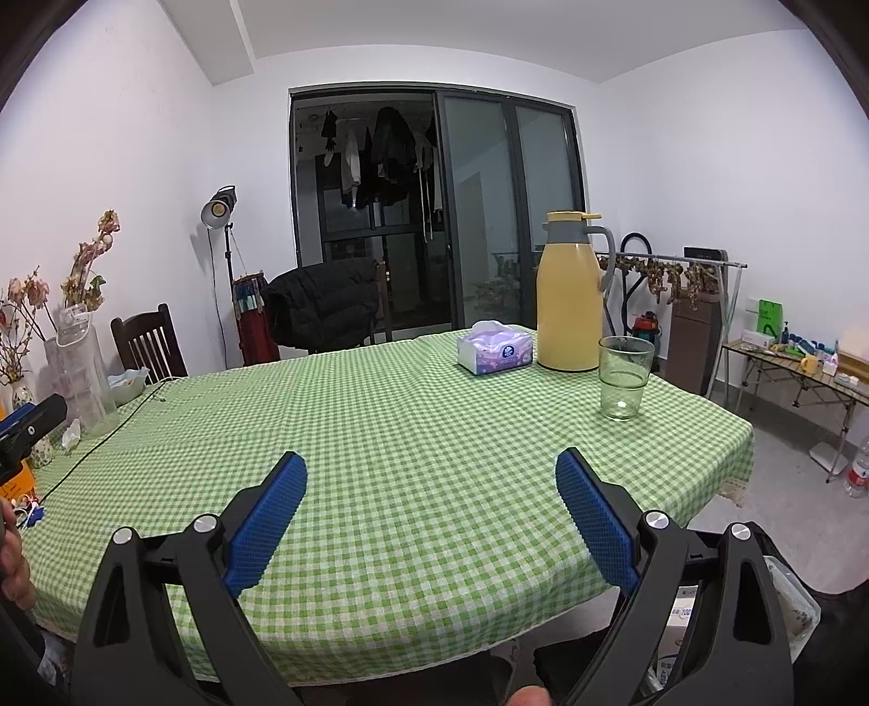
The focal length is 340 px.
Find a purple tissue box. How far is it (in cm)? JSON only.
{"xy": [493, 353], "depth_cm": 62.5}
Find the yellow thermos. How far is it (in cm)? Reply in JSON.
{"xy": [570, 293], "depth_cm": 57.3}
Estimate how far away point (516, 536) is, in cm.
25.8
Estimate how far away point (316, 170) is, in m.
3.163
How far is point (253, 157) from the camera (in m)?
1.634
